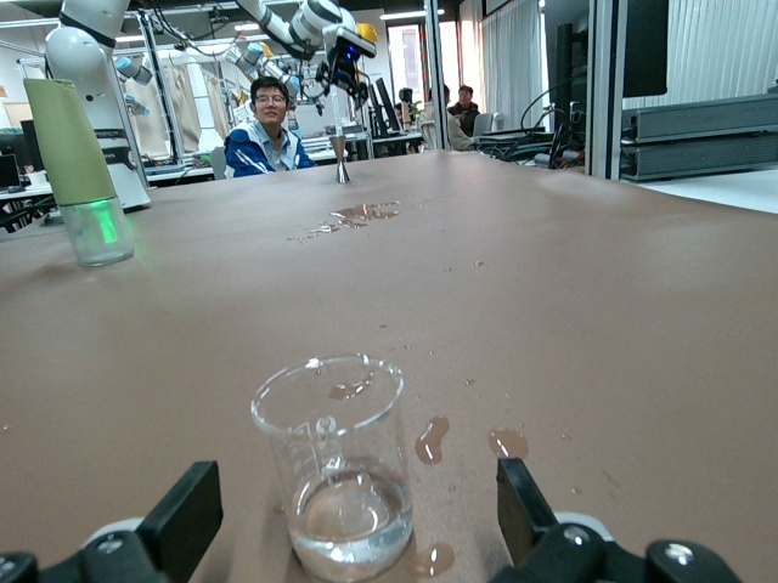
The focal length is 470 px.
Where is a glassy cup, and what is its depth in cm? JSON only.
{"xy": [325, 413], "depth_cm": 24.9}
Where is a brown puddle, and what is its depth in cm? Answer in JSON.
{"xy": [428, 443], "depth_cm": 21.9}
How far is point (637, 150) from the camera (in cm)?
81.4
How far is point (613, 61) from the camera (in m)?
0.69
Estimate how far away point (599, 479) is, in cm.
18.7
